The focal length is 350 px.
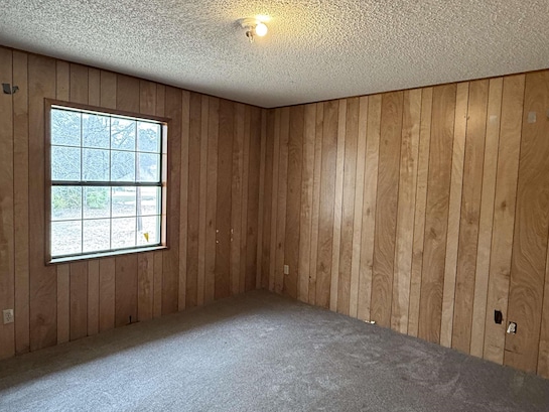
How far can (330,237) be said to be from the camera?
3.95 meters

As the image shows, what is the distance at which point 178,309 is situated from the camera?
3721 mm

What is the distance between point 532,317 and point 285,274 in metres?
2.47

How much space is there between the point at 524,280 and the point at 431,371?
1009 mm

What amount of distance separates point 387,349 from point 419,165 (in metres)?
1.67

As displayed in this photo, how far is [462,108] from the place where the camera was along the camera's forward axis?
3039 mm

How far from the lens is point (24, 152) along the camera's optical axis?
2610mm

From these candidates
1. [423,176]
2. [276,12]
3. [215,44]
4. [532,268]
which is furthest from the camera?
[423,176]

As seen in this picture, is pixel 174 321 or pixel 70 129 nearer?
pixel 70 129

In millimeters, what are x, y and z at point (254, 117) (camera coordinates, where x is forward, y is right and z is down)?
(4359, -256, -1111)

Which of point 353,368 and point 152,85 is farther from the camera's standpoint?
point 152,85

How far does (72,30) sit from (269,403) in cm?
265

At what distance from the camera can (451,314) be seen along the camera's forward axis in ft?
10.3

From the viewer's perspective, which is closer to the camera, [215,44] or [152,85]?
[215,44]

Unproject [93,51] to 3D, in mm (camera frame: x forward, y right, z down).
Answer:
(2532, -1343, -1141)

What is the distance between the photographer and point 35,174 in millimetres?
2673

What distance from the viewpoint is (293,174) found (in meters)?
4.26

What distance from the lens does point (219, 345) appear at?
9.79ft

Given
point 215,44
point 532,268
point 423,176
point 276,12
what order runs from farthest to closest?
point 423,176
point 532,268
point 215,44
point 276,12

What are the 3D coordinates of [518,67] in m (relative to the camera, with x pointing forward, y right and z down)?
(2.64, 1.81, -1.03)

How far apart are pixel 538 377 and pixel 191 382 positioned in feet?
8.43

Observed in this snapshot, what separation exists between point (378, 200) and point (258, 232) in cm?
164

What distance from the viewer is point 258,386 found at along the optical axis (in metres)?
2.40
